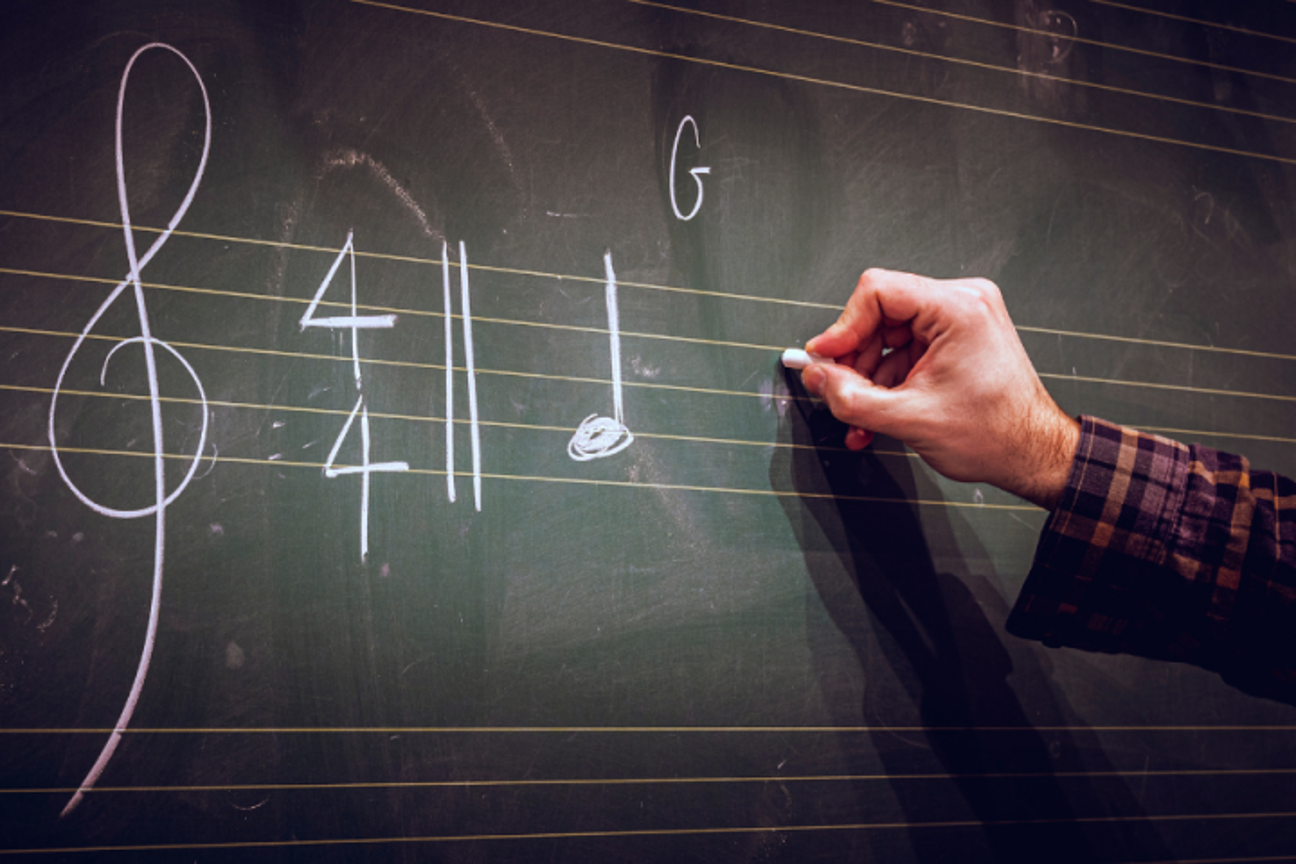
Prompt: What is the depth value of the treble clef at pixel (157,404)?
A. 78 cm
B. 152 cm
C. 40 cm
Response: C

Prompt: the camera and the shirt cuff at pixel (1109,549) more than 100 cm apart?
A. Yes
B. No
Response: B

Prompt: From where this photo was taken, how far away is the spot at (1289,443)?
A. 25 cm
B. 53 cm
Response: B

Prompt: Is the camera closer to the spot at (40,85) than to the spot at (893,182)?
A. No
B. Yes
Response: B

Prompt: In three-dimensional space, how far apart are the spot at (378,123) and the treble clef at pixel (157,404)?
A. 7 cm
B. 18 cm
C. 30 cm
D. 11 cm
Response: B

